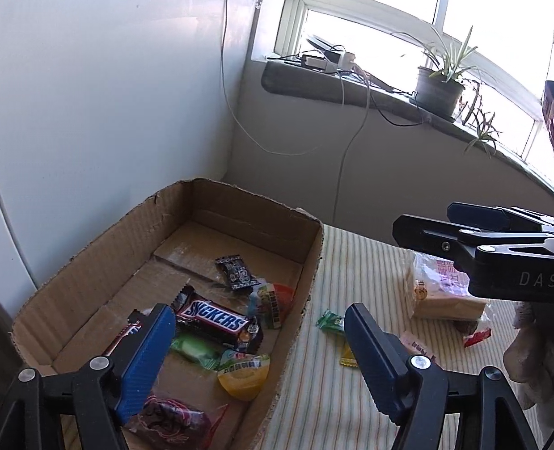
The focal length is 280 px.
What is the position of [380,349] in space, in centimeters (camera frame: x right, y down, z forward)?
(3.5, 4.1, 8.0)

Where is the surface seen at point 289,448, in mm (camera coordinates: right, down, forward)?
(12, 160, 150)

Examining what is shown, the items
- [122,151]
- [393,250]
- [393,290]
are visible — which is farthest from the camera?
[393,250]

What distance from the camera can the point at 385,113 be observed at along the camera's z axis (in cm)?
59.1

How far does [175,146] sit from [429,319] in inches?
16.61

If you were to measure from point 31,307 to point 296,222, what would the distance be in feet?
0.846

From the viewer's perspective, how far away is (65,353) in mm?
153

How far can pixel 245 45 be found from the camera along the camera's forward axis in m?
0.538

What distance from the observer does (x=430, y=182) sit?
2.144 feet

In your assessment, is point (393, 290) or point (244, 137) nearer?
point (393, 290)

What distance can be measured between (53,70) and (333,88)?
0.588 m

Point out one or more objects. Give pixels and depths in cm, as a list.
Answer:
- yellow jelly cup (243,377): 17.1 cm
- green sweet (193,346): 19.4 cm
- black sachet (236,273): 25.9 cm

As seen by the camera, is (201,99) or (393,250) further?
(201,99)

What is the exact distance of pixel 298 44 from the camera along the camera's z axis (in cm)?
110.7

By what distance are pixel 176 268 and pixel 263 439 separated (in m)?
0.180

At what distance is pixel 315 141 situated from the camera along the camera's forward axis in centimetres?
65.9

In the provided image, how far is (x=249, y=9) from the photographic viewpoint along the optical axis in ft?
1.530

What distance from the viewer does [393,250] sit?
37.9 cm
